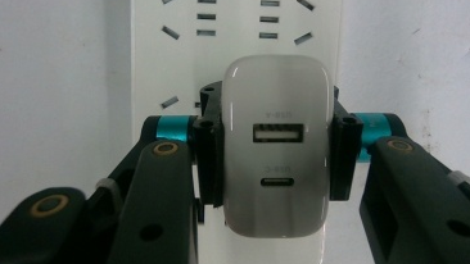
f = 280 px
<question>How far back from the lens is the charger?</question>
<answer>8.8 cm</answer>
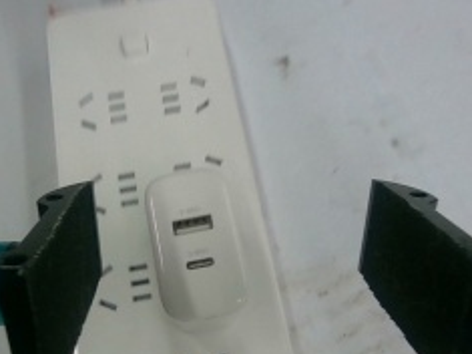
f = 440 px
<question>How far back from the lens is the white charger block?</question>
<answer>18.2 cm</answer>
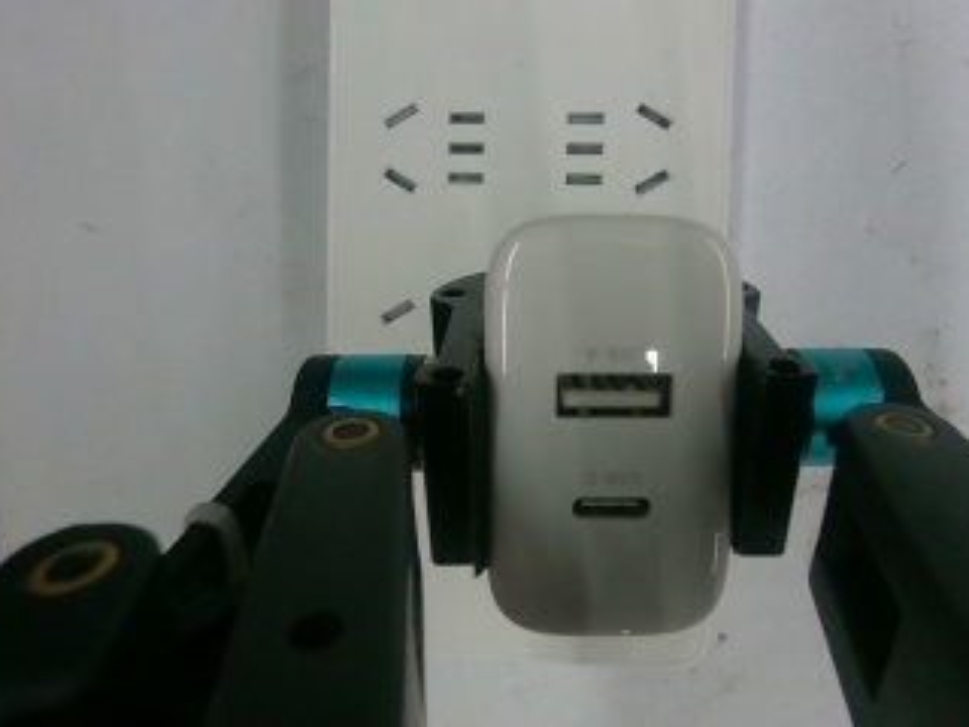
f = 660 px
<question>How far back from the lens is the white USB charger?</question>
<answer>9.3 cm</answer>
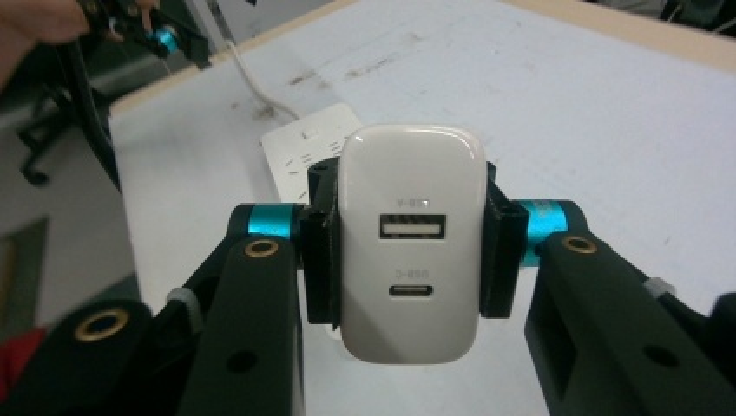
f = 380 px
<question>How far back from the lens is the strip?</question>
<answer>31.7 cm</answer>
